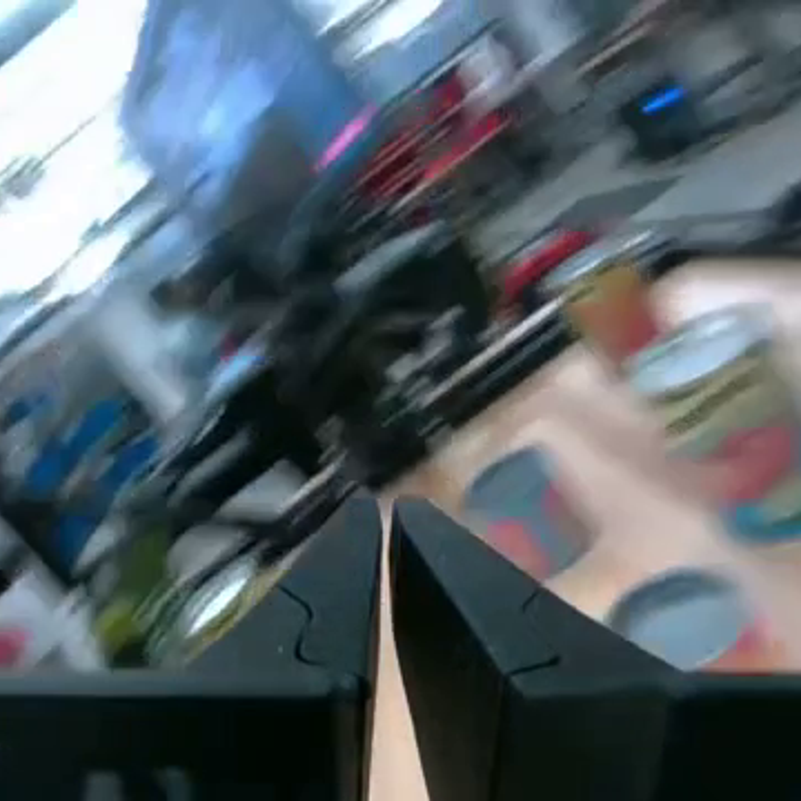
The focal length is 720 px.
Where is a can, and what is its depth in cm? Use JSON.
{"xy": [742, 430], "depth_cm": 33.3}
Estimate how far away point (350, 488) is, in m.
0.783
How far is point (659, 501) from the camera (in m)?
0.434
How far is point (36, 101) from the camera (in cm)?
354.1
